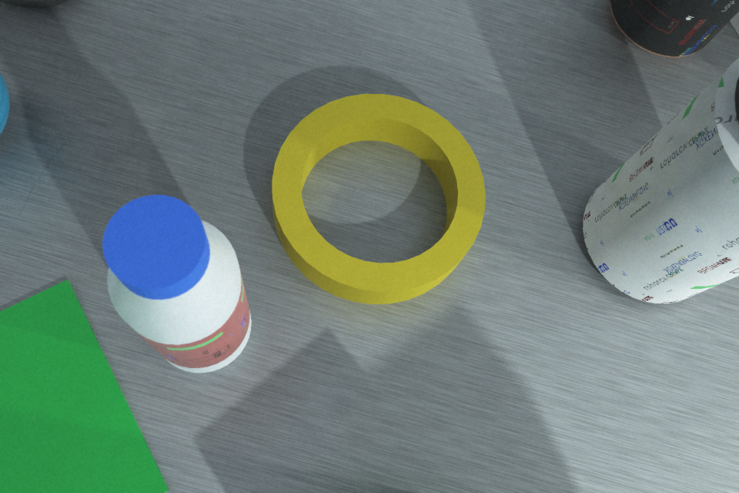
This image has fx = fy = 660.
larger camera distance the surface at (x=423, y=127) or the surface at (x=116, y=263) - the surface at (x=423, y=127)
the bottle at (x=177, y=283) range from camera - 19.6 centimeters
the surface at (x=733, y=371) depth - 33.3 centimeters
